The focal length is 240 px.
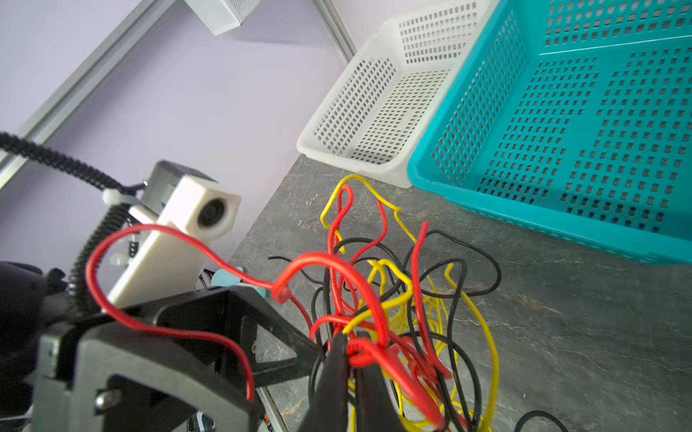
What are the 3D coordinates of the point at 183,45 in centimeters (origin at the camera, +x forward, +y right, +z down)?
(50.1, -34.5, -31.5)

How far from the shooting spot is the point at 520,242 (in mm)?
287

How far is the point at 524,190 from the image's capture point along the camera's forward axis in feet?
1.008

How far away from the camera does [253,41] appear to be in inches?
22.93

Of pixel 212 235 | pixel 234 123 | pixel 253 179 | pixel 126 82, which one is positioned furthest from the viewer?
pixel 253 179

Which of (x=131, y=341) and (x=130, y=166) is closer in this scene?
(x=131, y=341)

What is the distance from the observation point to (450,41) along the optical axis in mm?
468

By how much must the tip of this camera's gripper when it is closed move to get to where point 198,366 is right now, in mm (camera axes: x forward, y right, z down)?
(13, -66, 15)

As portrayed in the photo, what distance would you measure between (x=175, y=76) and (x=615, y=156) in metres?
0.734

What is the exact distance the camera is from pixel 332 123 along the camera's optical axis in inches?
20.23

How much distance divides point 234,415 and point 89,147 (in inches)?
23.52

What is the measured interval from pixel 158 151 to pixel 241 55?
0.915 ft

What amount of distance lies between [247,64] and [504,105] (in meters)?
0.560

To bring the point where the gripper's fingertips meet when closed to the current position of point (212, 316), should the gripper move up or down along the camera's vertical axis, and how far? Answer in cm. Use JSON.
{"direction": "down", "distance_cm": 2.0}

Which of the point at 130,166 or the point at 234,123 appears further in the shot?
the point at 234,123

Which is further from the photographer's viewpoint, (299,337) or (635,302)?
(635,302)

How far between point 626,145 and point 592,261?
5.33 inches

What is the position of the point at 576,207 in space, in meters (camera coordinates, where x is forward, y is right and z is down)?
(0.269, 0.252, 0.000)

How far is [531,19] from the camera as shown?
1.191ft

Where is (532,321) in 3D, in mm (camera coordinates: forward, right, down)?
(248, 187, 109)

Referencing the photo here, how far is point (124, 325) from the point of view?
0.115m

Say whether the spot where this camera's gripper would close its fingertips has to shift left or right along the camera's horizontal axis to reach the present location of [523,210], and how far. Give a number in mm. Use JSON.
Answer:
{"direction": "right", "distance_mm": 146}

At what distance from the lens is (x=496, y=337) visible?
25.8cm

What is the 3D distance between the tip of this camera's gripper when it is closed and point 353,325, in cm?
0.7

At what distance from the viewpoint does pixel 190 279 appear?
0.549ft

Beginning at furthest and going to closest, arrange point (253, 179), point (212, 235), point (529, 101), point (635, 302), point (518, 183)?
point (253, 179) > point (529, 101) > point (518, 183) > point (635, 302) > point (212, 235)

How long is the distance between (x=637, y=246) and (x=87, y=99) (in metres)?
0.747
